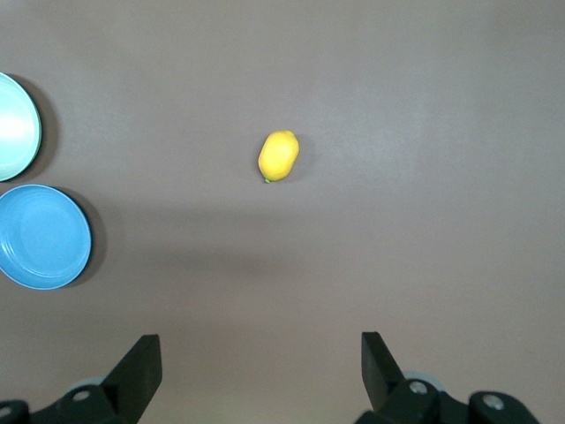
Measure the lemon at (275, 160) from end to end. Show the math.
True span ≈ 9.0 cm
Edges: (266, 181), (289, 130)
Apparent span = √((289 - 266)² + (181 - 130)²) = 56 px
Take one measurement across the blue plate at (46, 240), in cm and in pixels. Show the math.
True span ≈ 19.1 cm
Edges: (45, 186), (45, 289)
Apparent span = 289 - 186 = 103 px
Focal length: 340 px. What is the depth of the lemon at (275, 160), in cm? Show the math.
Depth = focal length · true span / apparent span = 340 · 9.0 / 56 = 54.6 cm
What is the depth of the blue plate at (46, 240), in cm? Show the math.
Depth = focal length · true span / apparent span = 340 · 19.1 / 103 = 63.0 cm
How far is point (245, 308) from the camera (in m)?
0.642
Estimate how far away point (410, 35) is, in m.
0.564
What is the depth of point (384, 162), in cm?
59.3
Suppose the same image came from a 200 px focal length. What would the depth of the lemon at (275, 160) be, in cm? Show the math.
Depth = focal length · true span / apparent span = 200 · 9.0 / 56 = 32.1 cm
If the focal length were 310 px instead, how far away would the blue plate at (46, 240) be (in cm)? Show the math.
Depth = focal length · true span / apparent span = 310 · 19.1 / 103 = 57.5 cm
